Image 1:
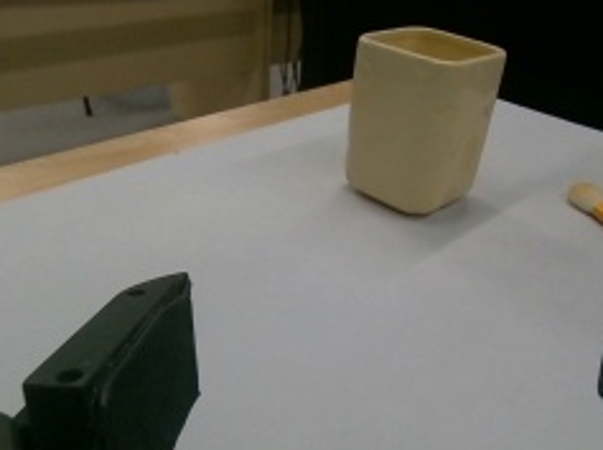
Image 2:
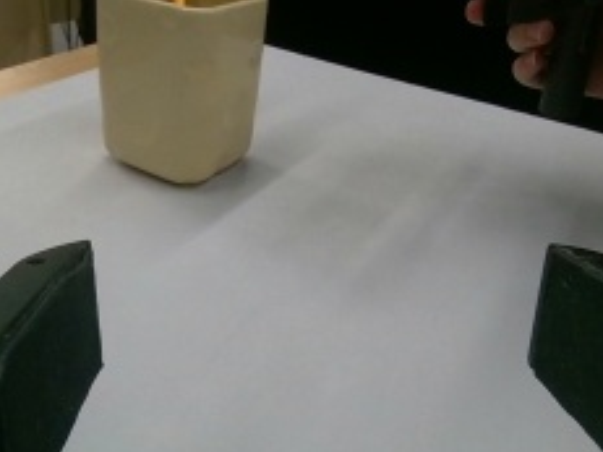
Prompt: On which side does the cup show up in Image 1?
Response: right

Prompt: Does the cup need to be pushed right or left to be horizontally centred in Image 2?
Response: right

